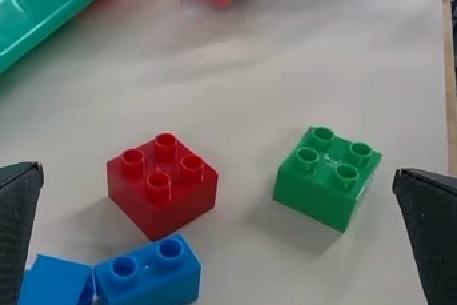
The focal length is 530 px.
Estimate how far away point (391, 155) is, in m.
0.240
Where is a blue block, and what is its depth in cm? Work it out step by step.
Position in the image: (153, 279)
Edges: (100, 302), (198, 261)
Span in pixels = sqrt((198 - 100)^2 + (302 - 261)^2) = 106 px
Real span ≈ 3.4 cm
Depth = focal length * real span / span in pixels = 530 * 3.4 / 106 = 17.0 cm
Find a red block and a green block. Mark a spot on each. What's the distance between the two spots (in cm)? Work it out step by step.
Red block: at (163, 185), depth ≈ 20.2 cm
Green block: at (325, 175), depth ≈ 21.0 cm
Gap in the image plane ≈ 6.5 cm
Depth gap = 21.0 - 20.2 = 0.8 cm
Total distance = sqrt(gap in the image plane^2 + depth gap^2) = sqrt(6.5^2 + 0.8^2) = 6.5 cm
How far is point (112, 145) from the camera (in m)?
0.244
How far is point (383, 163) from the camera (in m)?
0.237
